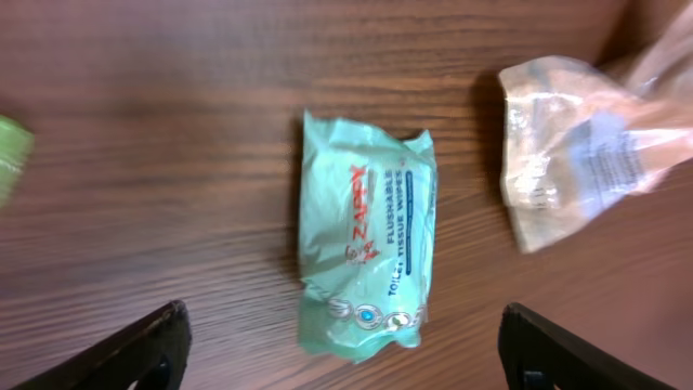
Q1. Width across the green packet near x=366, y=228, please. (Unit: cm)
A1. 6.8 centimeters

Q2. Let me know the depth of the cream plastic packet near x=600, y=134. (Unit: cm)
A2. 20.9 centimeters

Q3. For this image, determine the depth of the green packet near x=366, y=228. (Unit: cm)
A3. 16.0 centimeters

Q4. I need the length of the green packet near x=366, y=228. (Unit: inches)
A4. 4.5 inches

